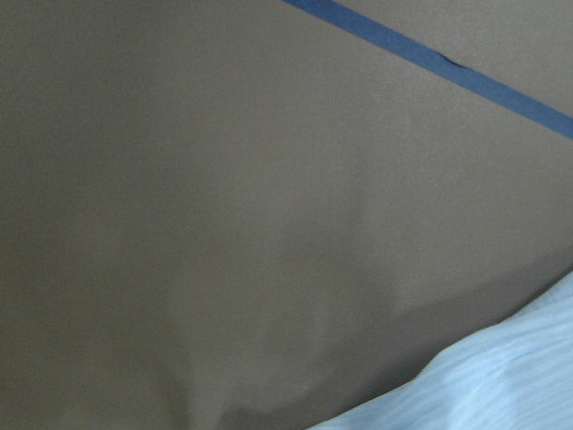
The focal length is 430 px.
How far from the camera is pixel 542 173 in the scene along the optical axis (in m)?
0.19

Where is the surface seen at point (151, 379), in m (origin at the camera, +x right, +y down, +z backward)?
(-0.048, 0.059, -0.153)

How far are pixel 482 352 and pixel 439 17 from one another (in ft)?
0.47

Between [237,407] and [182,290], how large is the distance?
4.8 centimetres

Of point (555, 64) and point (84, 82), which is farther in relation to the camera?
point (555, 64)

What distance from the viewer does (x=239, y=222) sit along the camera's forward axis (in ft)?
0.54

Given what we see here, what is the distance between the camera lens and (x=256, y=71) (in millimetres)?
170

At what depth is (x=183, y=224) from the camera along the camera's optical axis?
0.526 ft

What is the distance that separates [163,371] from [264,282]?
0.05m

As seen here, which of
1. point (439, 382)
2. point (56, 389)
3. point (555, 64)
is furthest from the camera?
point (555, 64)

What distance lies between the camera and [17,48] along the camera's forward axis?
0.15 meters

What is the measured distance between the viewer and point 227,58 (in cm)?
16.8

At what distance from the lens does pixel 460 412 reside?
168 mm

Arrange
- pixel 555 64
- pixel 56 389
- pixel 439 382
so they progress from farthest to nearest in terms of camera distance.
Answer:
pixel 555 64
pixel 439 382
pixel 56 389

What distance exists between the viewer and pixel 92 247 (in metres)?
0.15

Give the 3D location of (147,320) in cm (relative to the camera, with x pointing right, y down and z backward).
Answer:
(-5.0, 3.8, -15.5)

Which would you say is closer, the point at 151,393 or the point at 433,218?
the point at 151,393

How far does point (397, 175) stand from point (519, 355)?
9.1 centimetres

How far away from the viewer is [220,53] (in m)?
0.17

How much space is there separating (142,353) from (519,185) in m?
0.17

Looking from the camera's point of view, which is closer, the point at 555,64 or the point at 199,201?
the point at 199,201

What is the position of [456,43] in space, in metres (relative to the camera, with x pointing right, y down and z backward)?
(0.074, -0.075, -0.187)

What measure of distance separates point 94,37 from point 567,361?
9.13 inches
